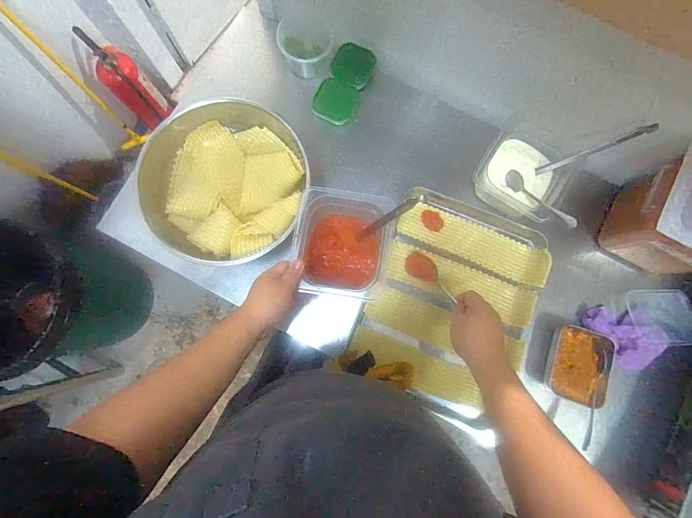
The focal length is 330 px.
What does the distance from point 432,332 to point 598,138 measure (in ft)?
1.489

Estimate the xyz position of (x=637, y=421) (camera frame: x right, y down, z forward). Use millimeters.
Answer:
(561, 313, 631)

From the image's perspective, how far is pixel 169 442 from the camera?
1.115ft

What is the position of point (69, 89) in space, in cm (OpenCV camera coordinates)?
(-95.4, -58.7, 113.0)

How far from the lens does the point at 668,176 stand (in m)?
0.522

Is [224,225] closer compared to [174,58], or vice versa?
[224,225]

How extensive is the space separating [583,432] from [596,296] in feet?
0.850

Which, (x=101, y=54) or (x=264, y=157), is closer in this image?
(x=264, y=157)

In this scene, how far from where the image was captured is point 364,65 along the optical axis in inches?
27.01

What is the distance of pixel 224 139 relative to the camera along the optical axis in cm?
64.8

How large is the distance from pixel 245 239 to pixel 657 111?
72.1 centimetres

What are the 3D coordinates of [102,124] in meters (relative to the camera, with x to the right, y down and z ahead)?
(-0.972, -0.537, 1.310)

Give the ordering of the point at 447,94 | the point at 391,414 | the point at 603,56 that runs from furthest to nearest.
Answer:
the point at 447,94 → the point at 603,56 → the point at 391,414

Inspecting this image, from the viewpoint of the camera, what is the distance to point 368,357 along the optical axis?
1.790 ft

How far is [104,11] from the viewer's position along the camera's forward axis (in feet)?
3.489

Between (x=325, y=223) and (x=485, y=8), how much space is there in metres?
0.485

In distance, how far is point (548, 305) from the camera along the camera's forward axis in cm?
65.4

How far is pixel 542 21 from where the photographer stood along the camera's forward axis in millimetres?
550

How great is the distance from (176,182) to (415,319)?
1.782ft

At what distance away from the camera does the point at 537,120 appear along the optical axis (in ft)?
2.035

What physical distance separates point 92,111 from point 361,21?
1153mm

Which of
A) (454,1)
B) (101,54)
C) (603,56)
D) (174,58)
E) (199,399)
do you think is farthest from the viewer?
(174,58)
